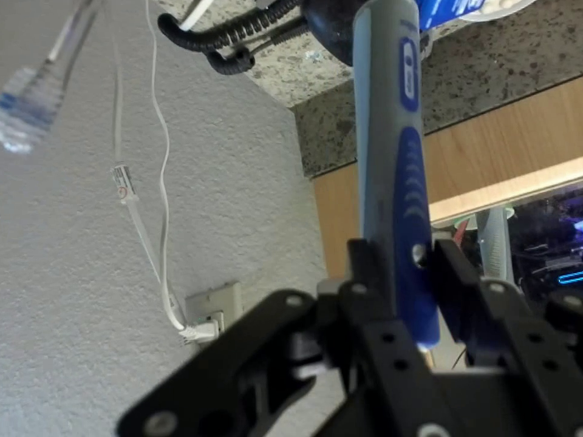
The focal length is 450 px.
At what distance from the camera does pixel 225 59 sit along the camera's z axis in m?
0.359

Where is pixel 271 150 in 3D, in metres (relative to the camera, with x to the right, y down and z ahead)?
(-0.020, -0.069, 0.453)

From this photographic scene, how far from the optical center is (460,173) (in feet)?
1.075

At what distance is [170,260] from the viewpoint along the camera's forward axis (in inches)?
19.14

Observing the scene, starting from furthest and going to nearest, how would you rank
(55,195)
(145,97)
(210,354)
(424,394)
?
1. (55,195)
2. (145,97)
3. (210,354)
4. (424,394)

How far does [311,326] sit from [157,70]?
1.754 ft

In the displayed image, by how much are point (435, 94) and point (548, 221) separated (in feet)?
3.049

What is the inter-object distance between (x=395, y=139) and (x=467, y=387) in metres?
0.096

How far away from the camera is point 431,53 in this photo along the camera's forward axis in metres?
0.364

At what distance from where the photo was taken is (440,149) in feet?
1.118

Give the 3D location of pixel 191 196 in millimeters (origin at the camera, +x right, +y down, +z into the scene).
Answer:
(-109, -24, 495)

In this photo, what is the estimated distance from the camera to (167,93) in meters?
0.554

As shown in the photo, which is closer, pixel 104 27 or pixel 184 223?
pixel 184 223

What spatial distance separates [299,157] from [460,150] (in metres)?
0.156

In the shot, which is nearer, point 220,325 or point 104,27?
point 220,325

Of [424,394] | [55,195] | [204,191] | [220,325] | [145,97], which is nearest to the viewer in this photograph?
[424,394]

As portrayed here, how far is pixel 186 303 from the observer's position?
457mm

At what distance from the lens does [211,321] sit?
421mm

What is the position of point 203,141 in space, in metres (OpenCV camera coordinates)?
(-0.097, -0.086, 0.505)

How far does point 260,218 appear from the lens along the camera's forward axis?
0.440 m

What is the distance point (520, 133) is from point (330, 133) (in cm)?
15.7

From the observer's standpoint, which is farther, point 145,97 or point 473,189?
point 145,97

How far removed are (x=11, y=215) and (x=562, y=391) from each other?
76.3 centimetres
